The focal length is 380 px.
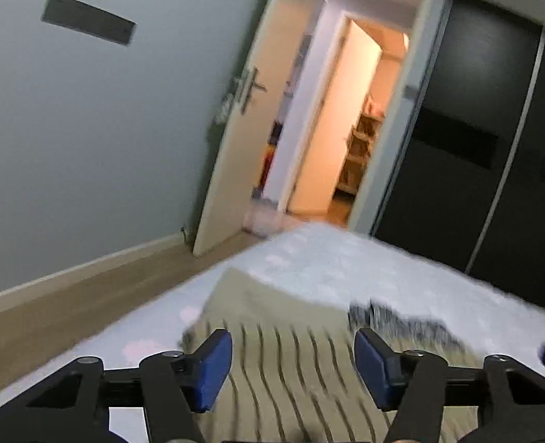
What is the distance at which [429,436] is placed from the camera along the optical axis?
0.059 meters

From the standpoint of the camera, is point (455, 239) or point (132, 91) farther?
point (455, 239)

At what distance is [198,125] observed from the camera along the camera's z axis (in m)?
1.924

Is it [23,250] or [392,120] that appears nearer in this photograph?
[23,250]

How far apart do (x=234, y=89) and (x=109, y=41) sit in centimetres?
94.4

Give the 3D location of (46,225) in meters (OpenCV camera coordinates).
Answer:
(-0.846, 0.002, 1.259)

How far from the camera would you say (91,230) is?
59.26 inches

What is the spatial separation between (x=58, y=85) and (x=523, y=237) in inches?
97.71

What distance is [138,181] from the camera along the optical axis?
5.494 feet

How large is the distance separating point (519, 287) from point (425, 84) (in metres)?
1.397

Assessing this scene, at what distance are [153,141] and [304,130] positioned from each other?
190.5 centimetres

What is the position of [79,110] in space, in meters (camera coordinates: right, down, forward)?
(-0.697, -0.405, 1.222)

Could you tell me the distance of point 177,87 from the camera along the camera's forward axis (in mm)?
1658

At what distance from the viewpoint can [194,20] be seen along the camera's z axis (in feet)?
5.078

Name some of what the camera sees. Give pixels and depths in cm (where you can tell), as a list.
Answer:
- open door (263,108): 231.2 cm
- plain beige folded garment (258,299)
- white bed (345,258): 113.1 cm
- dark patterned folded cloth (402,322)

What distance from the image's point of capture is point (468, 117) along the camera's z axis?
2.056 meters

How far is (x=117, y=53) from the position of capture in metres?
1.265

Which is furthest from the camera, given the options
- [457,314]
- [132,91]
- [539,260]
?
[539,260]
